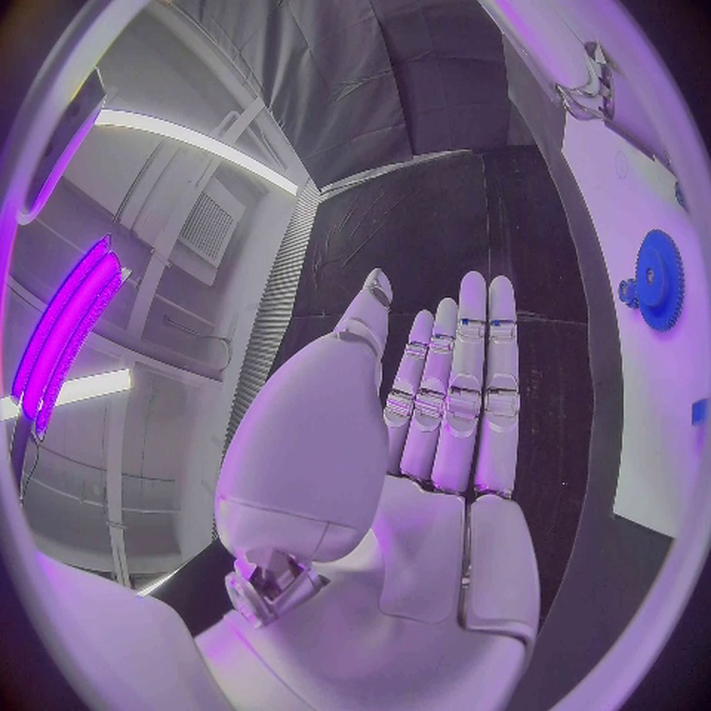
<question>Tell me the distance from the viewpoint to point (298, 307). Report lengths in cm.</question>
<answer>~116.5 cm</answer>
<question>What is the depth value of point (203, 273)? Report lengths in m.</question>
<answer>~1.559 m</answer>
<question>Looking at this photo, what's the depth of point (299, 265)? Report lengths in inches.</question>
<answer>~50.1 in</answer>
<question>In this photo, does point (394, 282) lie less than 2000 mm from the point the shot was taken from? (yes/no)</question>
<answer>Yes</answer>
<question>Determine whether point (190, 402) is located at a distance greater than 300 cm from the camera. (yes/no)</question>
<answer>No</answer>
